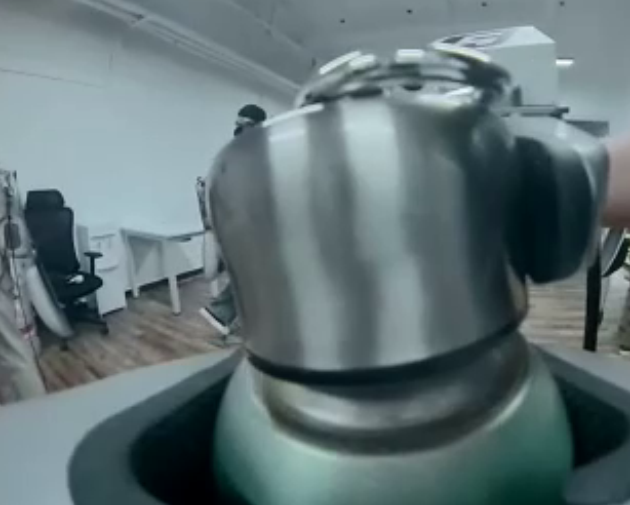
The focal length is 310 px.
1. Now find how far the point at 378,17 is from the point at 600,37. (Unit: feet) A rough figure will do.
12
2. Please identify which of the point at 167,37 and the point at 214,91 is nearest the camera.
point at 167,37
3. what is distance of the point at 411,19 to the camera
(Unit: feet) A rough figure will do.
12
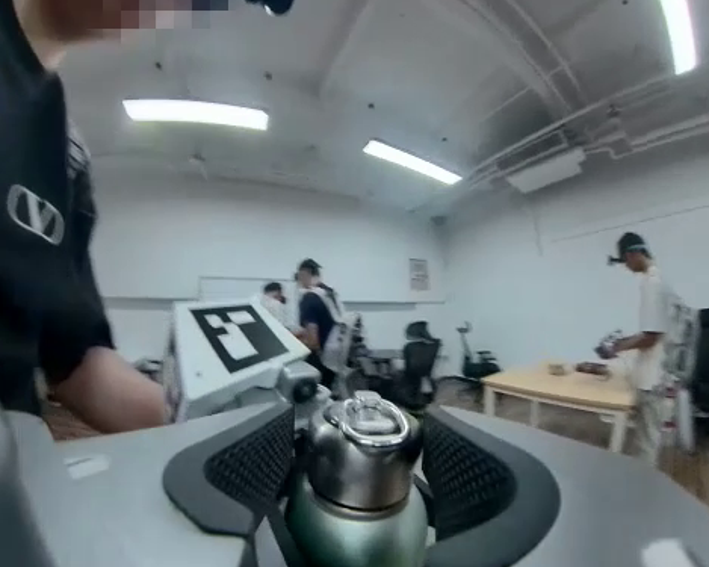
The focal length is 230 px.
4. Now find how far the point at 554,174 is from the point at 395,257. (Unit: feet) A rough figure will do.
9
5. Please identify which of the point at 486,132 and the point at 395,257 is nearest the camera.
point at 486,132
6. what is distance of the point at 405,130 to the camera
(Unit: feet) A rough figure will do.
8
